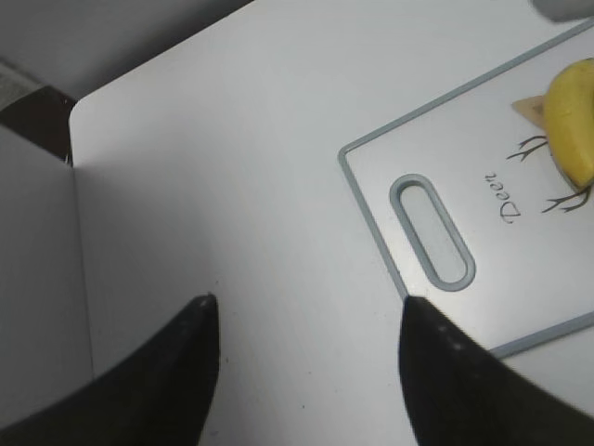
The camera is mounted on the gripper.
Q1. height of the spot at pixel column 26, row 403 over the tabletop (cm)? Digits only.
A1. 8.5

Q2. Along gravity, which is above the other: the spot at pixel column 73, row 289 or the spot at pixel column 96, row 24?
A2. spot at pixel column 96, row 24

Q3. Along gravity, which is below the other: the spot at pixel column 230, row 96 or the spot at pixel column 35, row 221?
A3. spot at pixel column 230, row 96

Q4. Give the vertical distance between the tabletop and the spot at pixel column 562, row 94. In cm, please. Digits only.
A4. 3.0

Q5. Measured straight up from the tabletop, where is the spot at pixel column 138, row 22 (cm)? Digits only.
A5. 3.0

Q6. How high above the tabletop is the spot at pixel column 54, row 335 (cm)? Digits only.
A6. 4.8

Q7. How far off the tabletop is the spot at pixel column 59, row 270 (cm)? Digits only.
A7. 3.8

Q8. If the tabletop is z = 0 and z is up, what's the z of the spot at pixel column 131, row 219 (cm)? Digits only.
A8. 0.0

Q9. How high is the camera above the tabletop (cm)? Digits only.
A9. 38.8

